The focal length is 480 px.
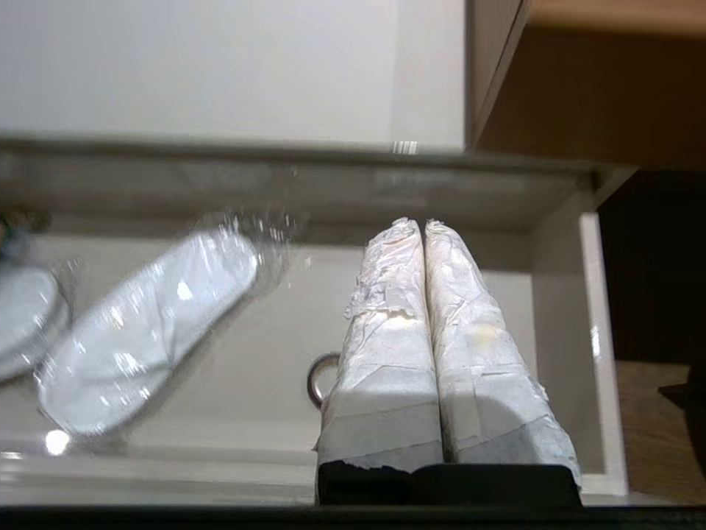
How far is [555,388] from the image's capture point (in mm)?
497

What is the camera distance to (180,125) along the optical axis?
42.1 centimetres

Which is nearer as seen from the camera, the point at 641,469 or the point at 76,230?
the point at 76,230

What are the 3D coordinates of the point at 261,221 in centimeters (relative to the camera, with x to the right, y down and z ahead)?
(-10.9, -5.2, 58.2)

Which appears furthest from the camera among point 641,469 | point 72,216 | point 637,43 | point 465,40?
point 641,469

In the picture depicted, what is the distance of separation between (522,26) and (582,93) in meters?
0.075

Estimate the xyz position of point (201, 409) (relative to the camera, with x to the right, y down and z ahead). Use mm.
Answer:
(-169, 164, 546)

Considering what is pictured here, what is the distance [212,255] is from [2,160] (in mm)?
215

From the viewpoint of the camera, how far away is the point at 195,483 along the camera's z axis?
0.378 m

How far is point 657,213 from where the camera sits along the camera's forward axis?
1.027 metres

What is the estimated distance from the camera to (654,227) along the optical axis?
3.334 feet

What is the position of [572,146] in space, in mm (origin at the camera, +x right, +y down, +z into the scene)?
(180, -97, 377)

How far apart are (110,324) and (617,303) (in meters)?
0.932

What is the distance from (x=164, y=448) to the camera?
53.0 centimetres

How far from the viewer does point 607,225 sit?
1.027 m

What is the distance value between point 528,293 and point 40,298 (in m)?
0.563

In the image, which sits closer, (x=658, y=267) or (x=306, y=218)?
(x=306, y=218)

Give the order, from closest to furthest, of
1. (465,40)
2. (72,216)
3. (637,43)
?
(637,43), (465,40), (72,216)

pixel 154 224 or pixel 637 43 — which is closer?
pixel 637 43

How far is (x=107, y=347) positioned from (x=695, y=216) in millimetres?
1174

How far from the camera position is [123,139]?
42.4 centimetres

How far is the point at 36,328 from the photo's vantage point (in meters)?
0.533

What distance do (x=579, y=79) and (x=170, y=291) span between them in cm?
44.4
